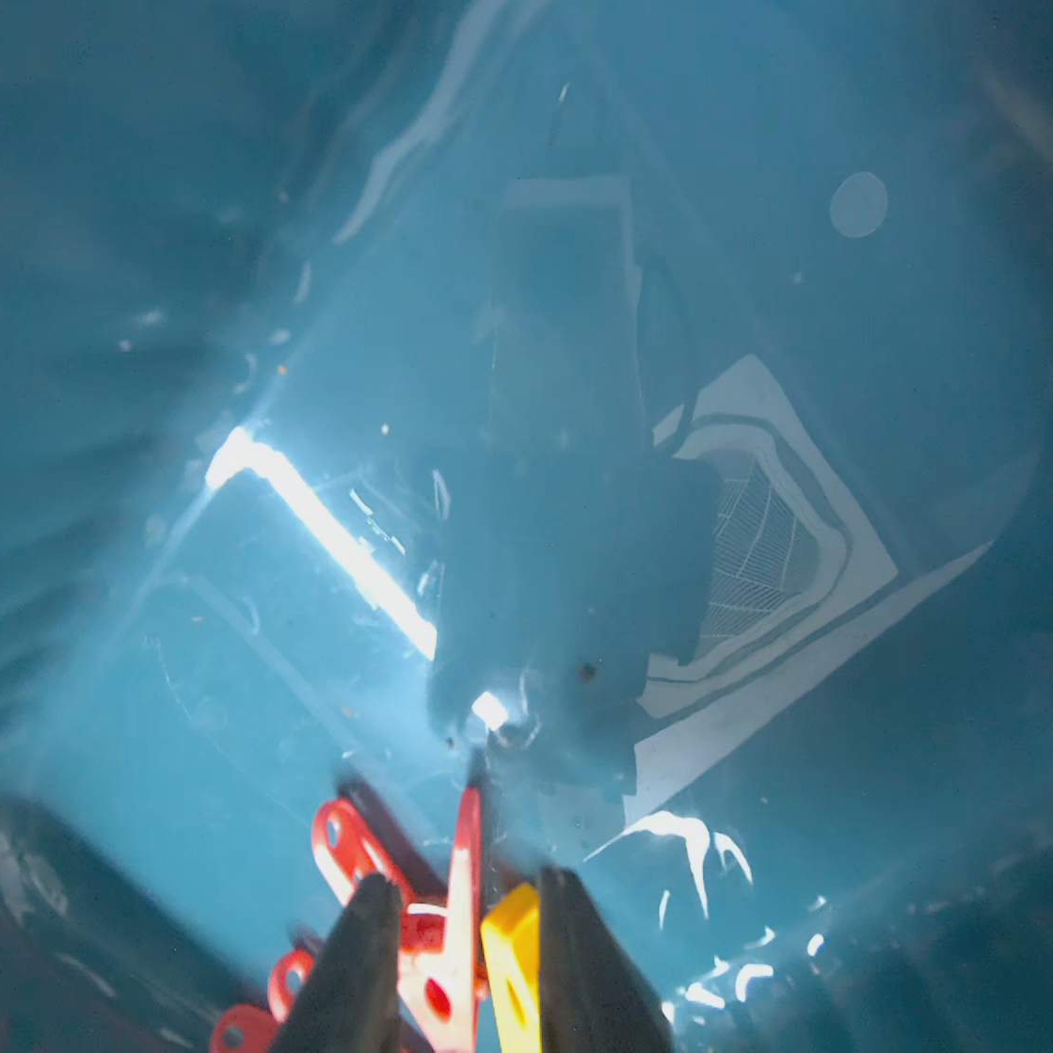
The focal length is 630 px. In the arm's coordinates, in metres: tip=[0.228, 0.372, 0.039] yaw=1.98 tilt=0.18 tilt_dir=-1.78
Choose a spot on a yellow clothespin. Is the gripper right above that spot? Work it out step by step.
Yellow clothespin: at (509, 941)
Where the gripper would land: (492, 774)
Gap right in the image ~ 0.005 m
Gap up in the image ~ -0.019 m
Image right, in the arm's axes = (cos(yaw), sin(yaw)) = (cos(1.98), sin(1.98)) = (-0.398, 0.917)
Image up, in the arm's axes = (-sin(yaw), cos(yaw)) = (-0.917, -0.398)
Move = gap right * image right + gap up * image up = 0.005 * (-0.398, 0.917) + (-0.019) * (-0.917, -0.398) = (0.015, 0.012) m
Target = tip + move = (0.228, 0.372) + (0.015, 0.012) = (0.243, 0.384) m
Length of the move = sqrt(0.015**2 + 0.012**2) = 0.019 m
Lined up (within 0.02 m)? 0.019 < 0.02, so yes
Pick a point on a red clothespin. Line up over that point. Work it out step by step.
Red clothespin: at (446, 941)
Where the gripper would land: (492, 774)
Gap right in the image ~ -0.005 m
Gap up in the image ~ -0.023 m
Image right, in the arm's axes = (cos(yaw), sin(yaw)) = (cos(1.98), sin(1.98)) = (-0.398, 0.917)
Image up, in the arm's axes = (-sin(yaw), cos(yaw)) = (-0.917, -0.398)
Move = gap right * image right + gap up * image up = -0.005 * (-0.398, 0.917) + (-0.023) * (-0.917, -0.398) = (0.023, 0.005) m
Target = tip + move = (0.228, 0.372) + (0.023, 0.005) = (0.251, 0.377) m
Length of the move = sqrt(0.023**2 + 0.005**2) = 0.024 m
Already lined up (within 0.02 m)? 0.024 >= 0.02, so no
